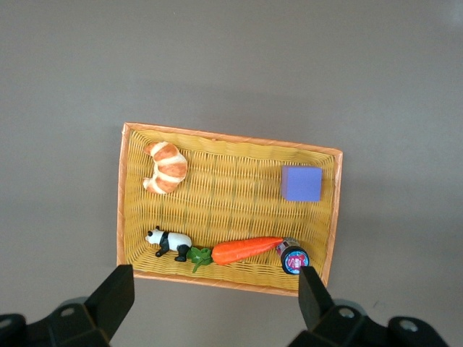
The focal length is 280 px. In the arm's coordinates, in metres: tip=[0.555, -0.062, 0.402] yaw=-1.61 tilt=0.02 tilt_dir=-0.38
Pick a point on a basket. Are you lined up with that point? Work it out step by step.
Basket: pixel (227, 200)
Where the gripper would land: (227, 194)
Offset right in the image ≈ 0.000 m
Offset up in the image ≈ -0.013 m
Image right, in the arm's axes = (cos(yaw), sin(yaw)) = (cos(-1.61), sin(-1.61)) = (-0.039, -0.999)
Image up, in the arm's axes = (-sin(yaw), cos(yaw)) = (0.999, -0.039)
Move = offset right × image right + offset up × image up = 0.000 × (-0.039, -0.999) + (-0.013) × (0.999, -0.039) = (-0.013, 0.001) m
Target = tip + move = (0.555, -0.062) + (-0.013, 0.001) = (0.542, -0.061) m
Length of the move = √((-0.013)² + 0.001²) = 0.013 m
Lined up (within 0.02 m)? 0.013 < 0.02, so yes
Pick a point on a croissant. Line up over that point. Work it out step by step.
Croissant: pixel (171, 166)
Where the gripper would land: (227, 194)
Offset right in the image ≈ -0.101 m
Offset up in the image ≈ 0.058 m
Image right, in the arm's axes = (cos(yaw), sin(yaw)) = (cos(-1.61), sin(-1.61)) = (-0.039, -0.999)
Image up, in the arm's axes = (-sin(yaw), cos(yaw)) = (0.999, -0.039)
Move = offset right × image right + offset up × image up = -0.101 × (-0.039, -0.999) + 0.058 × (0.999, -0.039) = (0.062, 0.099) m
Target = tip + move = (0.555, -0.062) + (0.062, 0.099) = (0.617, 0.037) m
Length of the move = √(0.062² + 0.099²) = 0.117 m
Lined up already (within 0.02 m)? 0.117 ≥ 0.02, so no
